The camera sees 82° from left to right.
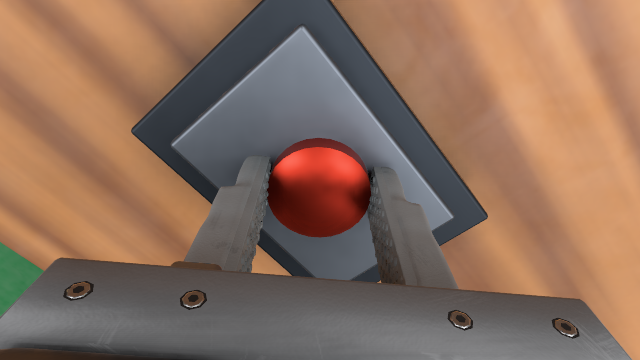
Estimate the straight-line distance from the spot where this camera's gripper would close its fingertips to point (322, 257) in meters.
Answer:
0.043

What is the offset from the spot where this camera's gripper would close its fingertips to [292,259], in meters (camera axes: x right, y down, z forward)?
(-0.014, 0.041, 0.029)

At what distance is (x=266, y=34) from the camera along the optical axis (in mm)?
141

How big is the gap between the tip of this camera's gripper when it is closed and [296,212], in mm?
18

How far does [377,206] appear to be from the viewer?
14.2 centimetres

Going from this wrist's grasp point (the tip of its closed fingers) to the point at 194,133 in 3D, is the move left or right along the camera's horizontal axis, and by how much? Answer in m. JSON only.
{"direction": "left", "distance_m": 0.052}

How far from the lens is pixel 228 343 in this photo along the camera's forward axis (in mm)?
61

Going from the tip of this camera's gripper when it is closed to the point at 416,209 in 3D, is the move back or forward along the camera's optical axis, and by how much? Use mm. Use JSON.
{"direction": "back", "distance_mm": 34}

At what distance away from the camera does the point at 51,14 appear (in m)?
0.172

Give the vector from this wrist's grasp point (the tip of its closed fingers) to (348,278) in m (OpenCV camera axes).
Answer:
(0.015, 0.050, 0.027)

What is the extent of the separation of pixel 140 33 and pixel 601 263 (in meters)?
0.299

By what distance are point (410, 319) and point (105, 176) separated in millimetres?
202

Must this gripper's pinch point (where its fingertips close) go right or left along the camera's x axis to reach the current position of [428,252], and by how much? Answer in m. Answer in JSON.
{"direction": "right", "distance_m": 0.032}

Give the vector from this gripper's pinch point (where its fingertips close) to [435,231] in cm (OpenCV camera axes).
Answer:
(5.7, 2.5, 2.0)

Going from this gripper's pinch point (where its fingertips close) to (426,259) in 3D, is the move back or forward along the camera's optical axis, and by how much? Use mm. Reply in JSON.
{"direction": "back", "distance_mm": 58}

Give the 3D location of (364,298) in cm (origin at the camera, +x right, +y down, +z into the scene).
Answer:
(0.9, 2.3, 7.3)

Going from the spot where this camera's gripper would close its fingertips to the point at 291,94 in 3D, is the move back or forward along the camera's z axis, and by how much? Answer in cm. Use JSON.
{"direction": "back", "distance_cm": 1.8}

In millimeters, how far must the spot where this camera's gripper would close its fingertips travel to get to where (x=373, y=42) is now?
72

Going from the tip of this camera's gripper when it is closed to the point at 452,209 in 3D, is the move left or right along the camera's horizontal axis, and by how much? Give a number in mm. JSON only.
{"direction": "right", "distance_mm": 64}
